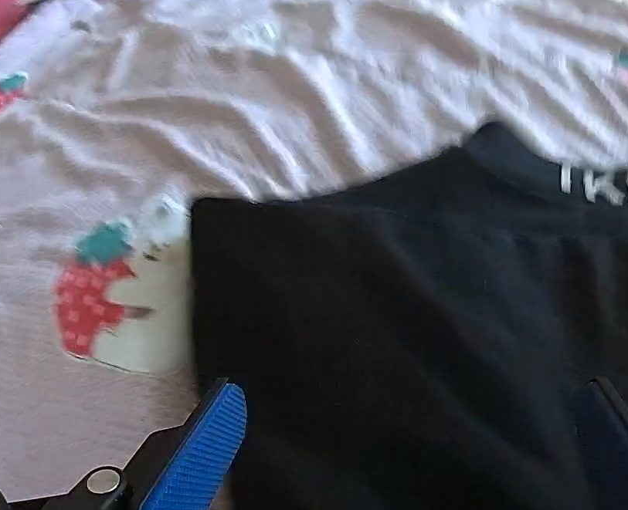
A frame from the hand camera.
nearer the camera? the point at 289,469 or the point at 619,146 point at 289,469
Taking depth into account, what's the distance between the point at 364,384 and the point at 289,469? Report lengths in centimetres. 4
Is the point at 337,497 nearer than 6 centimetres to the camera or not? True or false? false
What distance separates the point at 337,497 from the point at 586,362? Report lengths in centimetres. 10
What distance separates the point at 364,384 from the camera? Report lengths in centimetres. 15
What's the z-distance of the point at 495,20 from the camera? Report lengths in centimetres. 33
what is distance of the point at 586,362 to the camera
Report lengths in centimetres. 15
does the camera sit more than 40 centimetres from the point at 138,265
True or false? false
